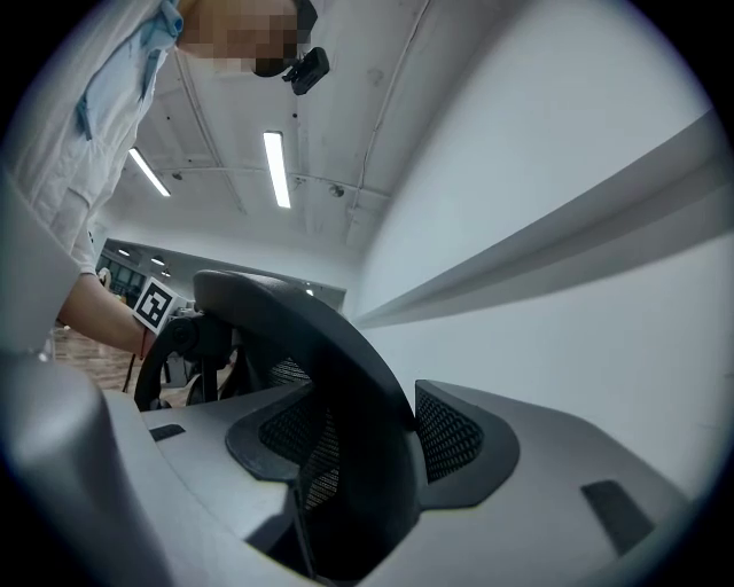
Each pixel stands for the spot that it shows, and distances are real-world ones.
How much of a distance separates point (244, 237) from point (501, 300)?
13.881 feet

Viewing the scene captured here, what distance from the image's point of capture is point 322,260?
3.469m

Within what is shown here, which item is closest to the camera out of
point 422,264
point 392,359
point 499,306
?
point 499,306

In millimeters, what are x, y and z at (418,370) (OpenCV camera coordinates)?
(339, 511, 1075)

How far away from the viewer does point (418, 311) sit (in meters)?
1.274

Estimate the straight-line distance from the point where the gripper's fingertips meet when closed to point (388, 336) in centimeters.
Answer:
166.8

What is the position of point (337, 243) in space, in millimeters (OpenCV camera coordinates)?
(-636, -1099, 3632)

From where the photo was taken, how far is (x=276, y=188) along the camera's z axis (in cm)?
191.1

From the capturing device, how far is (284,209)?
3.030 meters

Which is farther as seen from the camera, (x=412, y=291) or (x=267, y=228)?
(x=267, y=228)

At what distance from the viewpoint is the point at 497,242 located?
49.1cm

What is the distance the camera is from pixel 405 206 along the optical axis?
1.503 meters

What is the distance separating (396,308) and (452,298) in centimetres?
78.0

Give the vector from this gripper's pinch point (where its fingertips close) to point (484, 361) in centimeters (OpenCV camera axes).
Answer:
(50.0, 23.0, 51.3)

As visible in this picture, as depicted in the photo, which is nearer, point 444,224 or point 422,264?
point 444,224

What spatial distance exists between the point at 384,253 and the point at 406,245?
0.592 metres

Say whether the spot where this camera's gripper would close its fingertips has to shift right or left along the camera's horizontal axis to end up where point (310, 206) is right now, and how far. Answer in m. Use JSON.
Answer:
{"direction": "left", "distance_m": 0.993}

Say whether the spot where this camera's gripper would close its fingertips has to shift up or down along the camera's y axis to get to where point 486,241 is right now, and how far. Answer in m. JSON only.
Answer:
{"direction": "up", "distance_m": 0.245}

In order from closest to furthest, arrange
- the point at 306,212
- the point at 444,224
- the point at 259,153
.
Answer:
the point at 444,224 < the point at 259,153 < the point at 306,212

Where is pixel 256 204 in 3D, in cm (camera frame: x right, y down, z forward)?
(-225.2, -182.8, 293.9)

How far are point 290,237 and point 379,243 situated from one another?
2.181m

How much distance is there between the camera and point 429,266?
2.989 ft

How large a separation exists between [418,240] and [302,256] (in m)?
2.847

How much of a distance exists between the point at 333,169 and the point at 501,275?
241.1cm

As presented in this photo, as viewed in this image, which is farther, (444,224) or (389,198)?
(389,198)

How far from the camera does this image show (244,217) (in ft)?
10.582

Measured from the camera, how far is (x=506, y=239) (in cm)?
45.9
